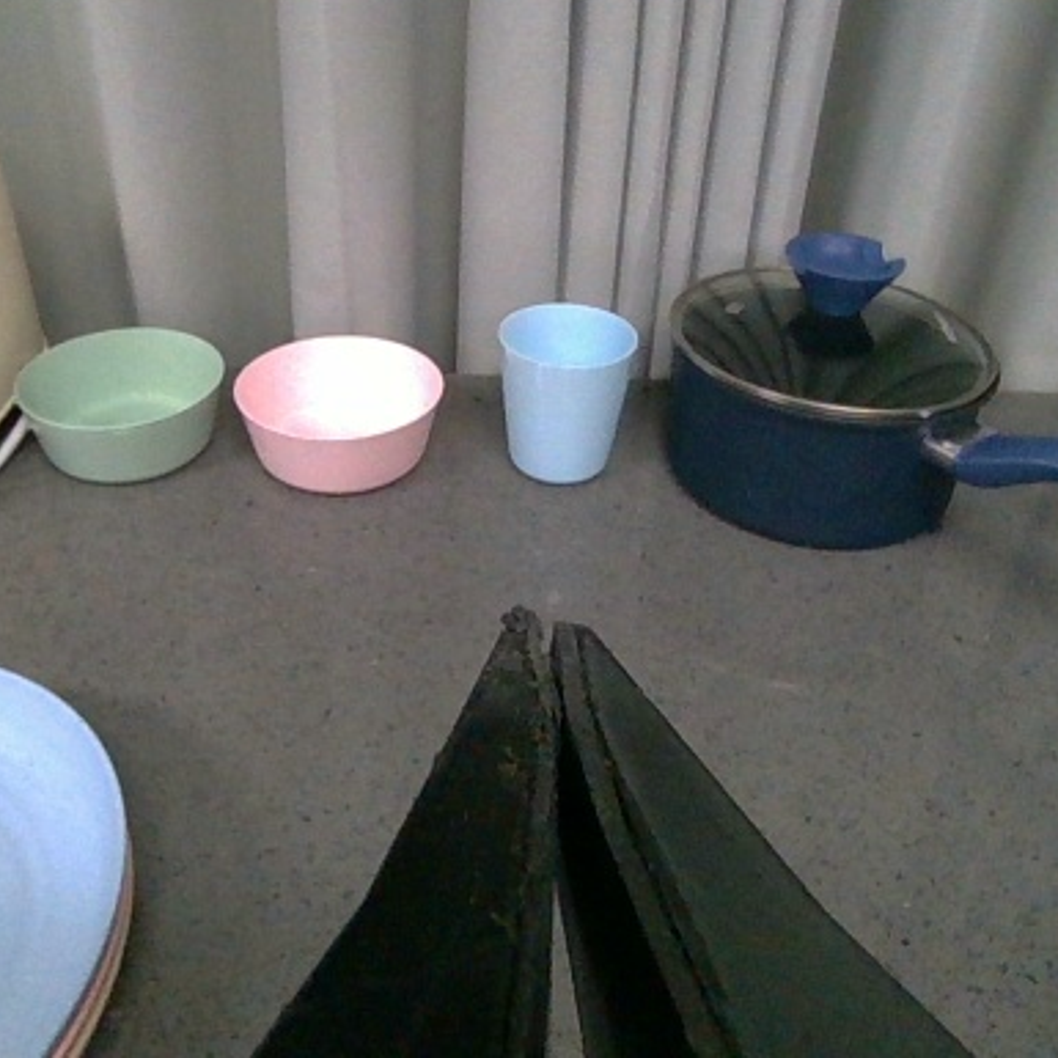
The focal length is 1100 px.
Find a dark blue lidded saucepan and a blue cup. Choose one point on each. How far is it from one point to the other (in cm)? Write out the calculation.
Dark blue lidded saucepan: pixel (828, 413), depth ≈ 51.9 cm
Blue cup: pixel (567, 391), depth ≈ 57.5 cm
Difference across the image ≈ 11.8 cm
Depth difference = 57.5 - 51.9 = 5.6 cm
Distance = sqrt(difference across the image^2 + depth difference^2) = sqrt(11.8^2 + 5.6^2) = 13.1 cm
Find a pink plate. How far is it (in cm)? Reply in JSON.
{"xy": [105, 949], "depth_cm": 32.4}
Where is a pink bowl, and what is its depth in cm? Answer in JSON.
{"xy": [339, 413], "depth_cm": 66.3}
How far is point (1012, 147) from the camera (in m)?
0.660
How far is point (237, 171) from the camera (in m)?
0.688
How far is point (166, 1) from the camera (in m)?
0.612
